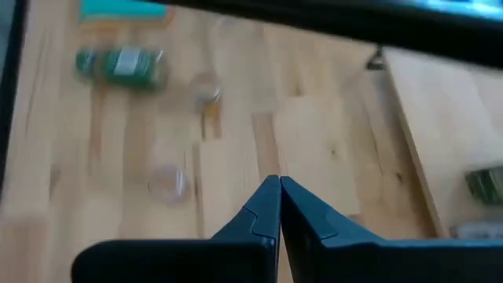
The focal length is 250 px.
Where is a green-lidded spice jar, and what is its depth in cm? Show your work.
Pixel: (130, 67)
Edges: (119, 84), (125, 47)
Span in the image = √((125 - 119)² + (84 - 47)²) = 37 px
True span ≈ 5.0 cm
Depth = focal length × true span / span in the image = 250 × 5.0 / 37 = 33.8 cm
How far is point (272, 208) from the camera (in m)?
0.074
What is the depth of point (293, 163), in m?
0.356
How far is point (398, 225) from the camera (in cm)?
34.5
